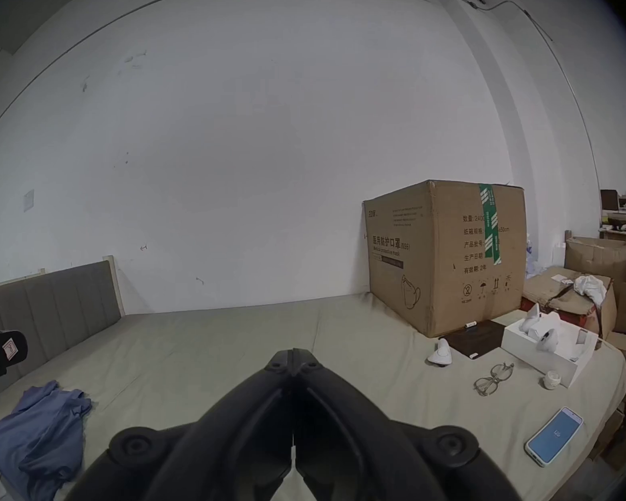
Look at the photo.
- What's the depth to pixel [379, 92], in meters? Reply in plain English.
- Relative to the camera, pixel [379, 92] sits at a depth of 1.160 meters.
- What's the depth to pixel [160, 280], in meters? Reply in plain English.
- Relative to the camera, pixel [160, 280] sits at a depth of 1.083 meters.
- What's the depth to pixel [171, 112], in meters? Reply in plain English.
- Relative to the camera, pixel [171, 112] sits at a depth of 1.008 meters.
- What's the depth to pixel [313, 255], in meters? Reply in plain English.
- Relative to the camera, pixel [313, 255] sits at a depth of 1.197 meters.
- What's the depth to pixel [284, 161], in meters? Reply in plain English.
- Relative to the camera, pixel [284, 161] sits at a depth of 1.132 meters.
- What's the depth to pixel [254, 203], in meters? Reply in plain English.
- Relative to the camera, pixel [254, 203] sits at a depth of 1.130 meters.
